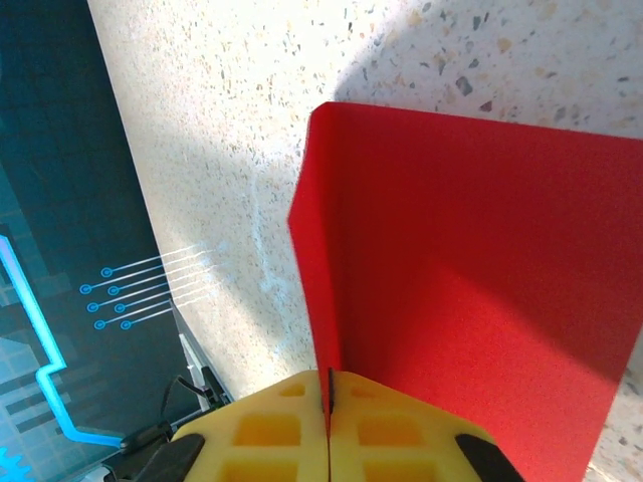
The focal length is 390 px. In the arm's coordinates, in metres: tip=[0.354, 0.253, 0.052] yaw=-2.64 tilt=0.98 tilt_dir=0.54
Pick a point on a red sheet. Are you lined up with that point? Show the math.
Red sheet: pixel (469, 250)
Where the gripper would land, going straight down: (440, 329)
Gap right in the picture ~ 0.005 m
Gap up in the picture ~ 0.027 m
Picture right, in the arm's axes = (cos(yaw), sin(yaw)) = (cos(-2.64), sin(-2.64)) = (-0.877, -0.481)
Picture up, in the arm's axes = (-sin(yaw), cos(yaw)) = (0.481, -0.877)
Move = gap right * picture right + gap up * picture up = 0.005 * (-0.877, -0.481) + 0.027 * (0.481, -0.877) = (0.009, -0.026) m
Goal = tip + move = (0.354, 0.253) + (0.009, -0.026) = (0.363, 0.227) m
Distance to move = sqrt(0.009**2 + (-0.026)**2) = 0.028 m
Lined up (within 0.02 m)? 0.028 >= 0.02, so no
